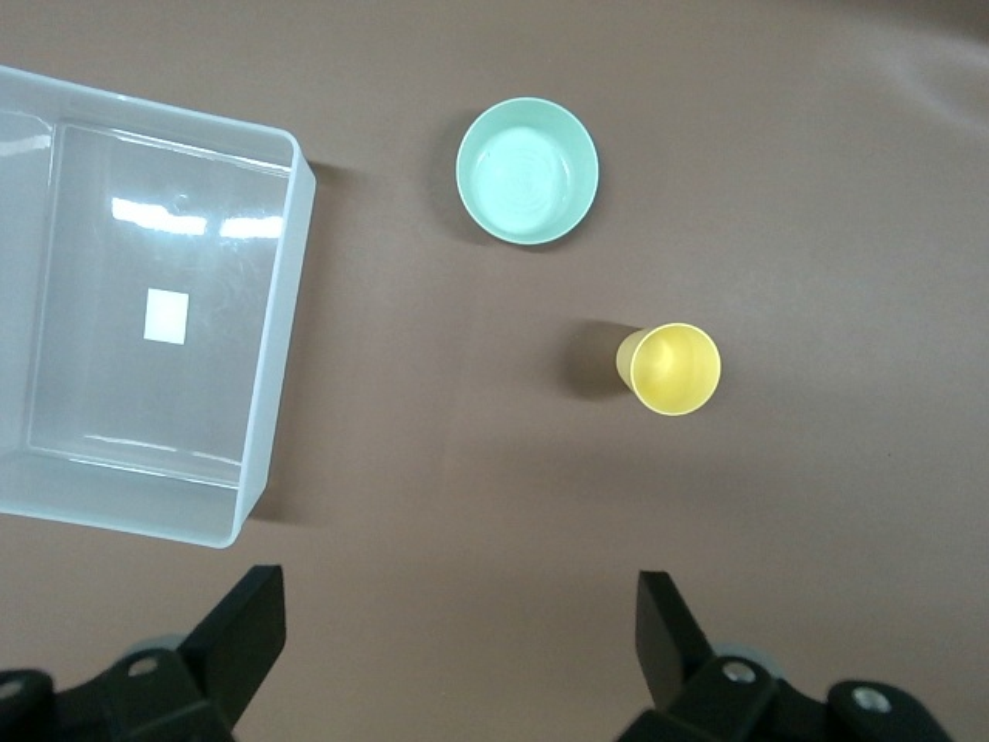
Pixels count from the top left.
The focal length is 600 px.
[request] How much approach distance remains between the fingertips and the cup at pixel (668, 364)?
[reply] 411 mm.
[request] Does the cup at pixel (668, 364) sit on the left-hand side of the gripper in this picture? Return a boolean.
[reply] false
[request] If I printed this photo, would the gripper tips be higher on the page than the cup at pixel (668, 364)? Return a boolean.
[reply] False.
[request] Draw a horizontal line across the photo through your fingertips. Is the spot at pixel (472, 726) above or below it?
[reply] Below.
